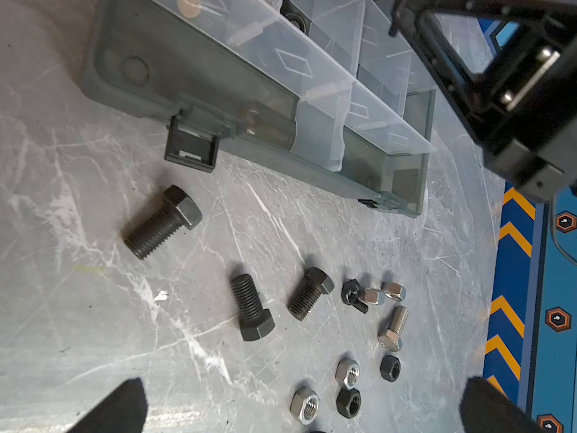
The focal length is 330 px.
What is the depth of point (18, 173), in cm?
15.3
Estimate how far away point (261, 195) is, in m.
0.253
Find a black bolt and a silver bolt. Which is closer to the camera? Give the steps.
Black bolt: pixel (256, 324), depth ≈ 22.8 cm
Silver bolt: pixel (391, 338), depth ≈ 37.1 cm
Compare the depths: 22.8 < 37.1
Answer: black bolt
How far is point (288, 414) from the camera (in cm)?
28.3
